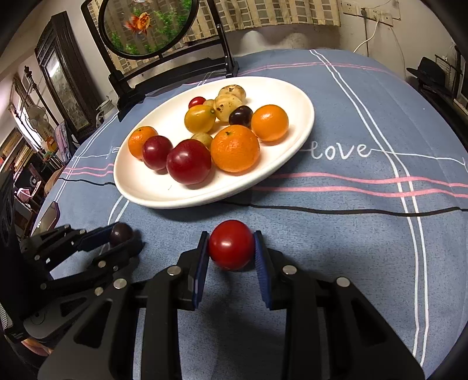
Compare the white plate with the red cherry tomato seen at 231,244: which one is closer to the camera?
the red cherry tomato

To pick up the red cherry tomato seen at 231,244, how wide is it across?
28mm

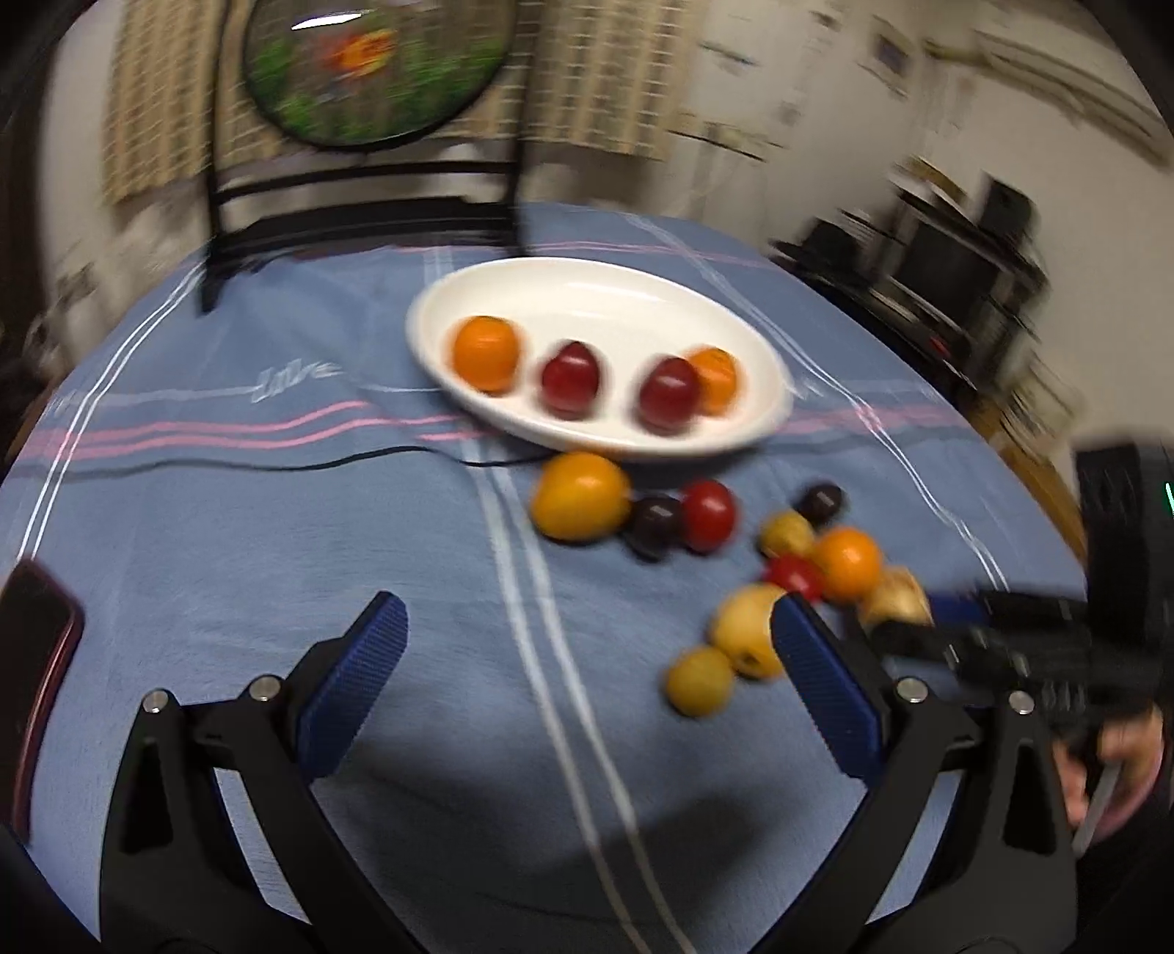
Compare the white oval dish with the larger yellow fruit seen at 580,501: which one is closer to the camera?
the larger yellow fruit

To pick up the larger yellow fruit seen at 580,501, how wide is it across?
41mm

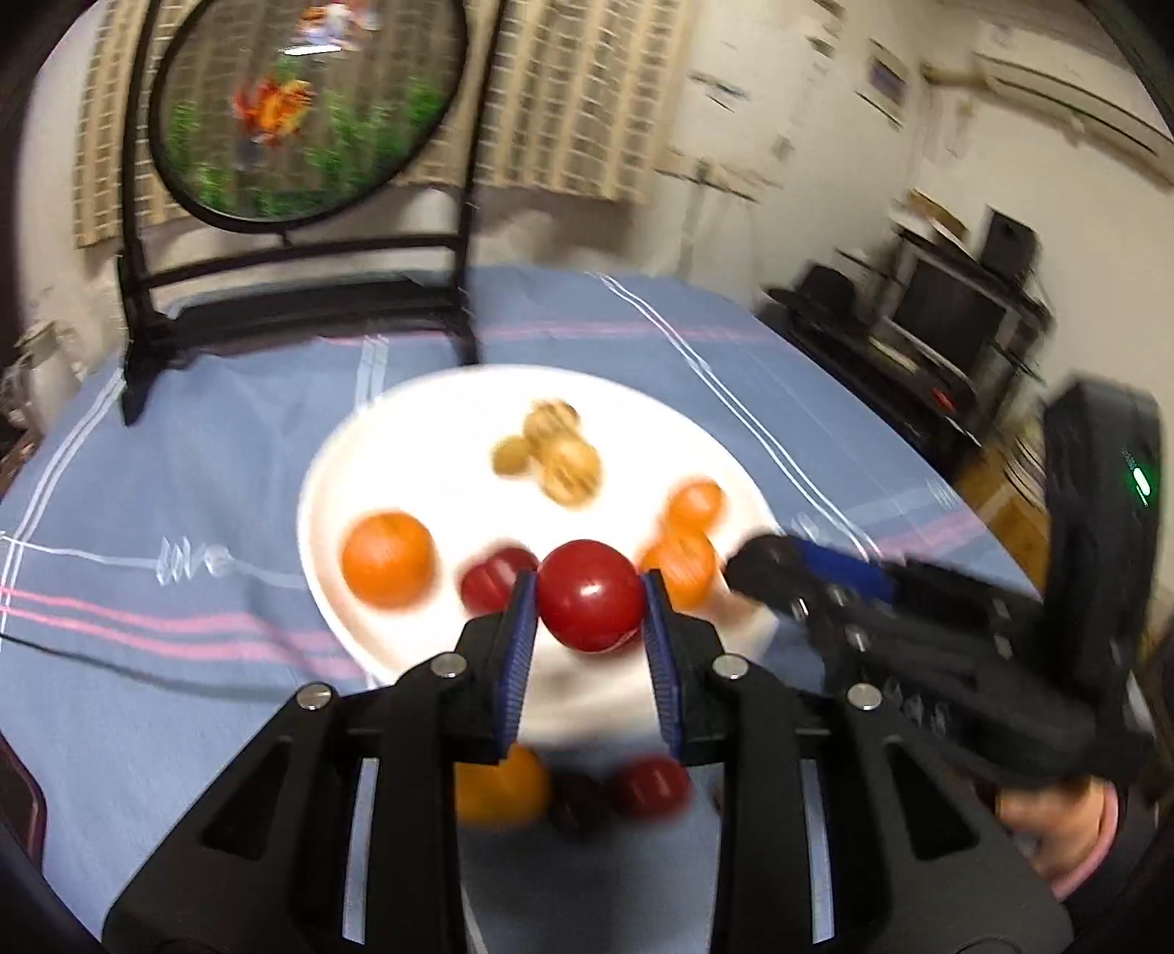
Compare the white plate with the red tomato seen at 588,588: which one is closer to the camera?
the red tomato

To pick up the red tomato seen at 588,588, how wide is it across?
28mm

